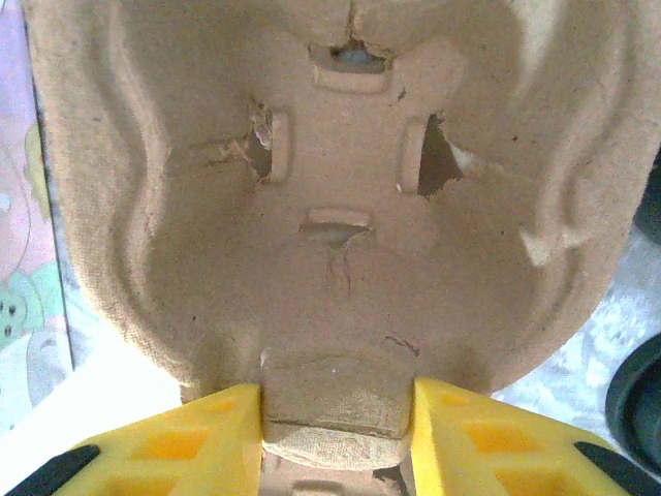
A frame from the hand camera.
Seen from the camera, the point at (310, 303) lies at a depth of 0.094 m.
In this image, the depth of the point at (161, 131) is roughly 0.072 m.
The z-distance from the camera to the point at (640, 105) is 0.068 m.
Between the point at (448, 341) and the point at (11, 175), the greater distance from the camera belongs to the point at (11, 175).
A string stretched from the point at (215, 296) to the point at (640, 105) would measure 0.089 m.
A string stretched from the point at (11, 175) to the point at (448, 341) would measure 0.215 m.
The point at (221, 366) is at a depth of 0.089 m.
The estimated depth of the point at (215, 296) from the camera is 0.091 m.
